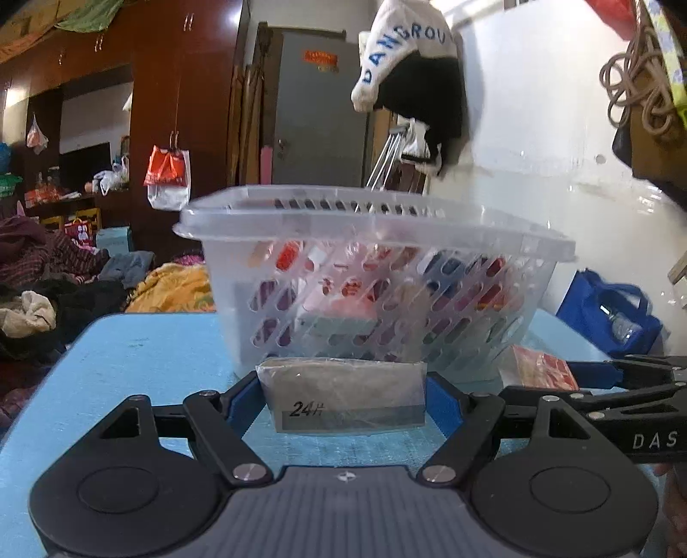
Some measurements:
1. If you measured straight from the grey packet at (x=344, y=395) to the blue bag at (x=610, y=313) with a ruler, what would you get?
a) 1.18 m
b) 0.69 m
b
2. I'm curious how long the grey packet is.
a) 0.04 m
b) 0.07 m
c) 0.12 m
b
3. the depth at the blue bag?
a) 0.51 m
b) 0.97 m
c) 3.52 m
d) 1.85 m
a
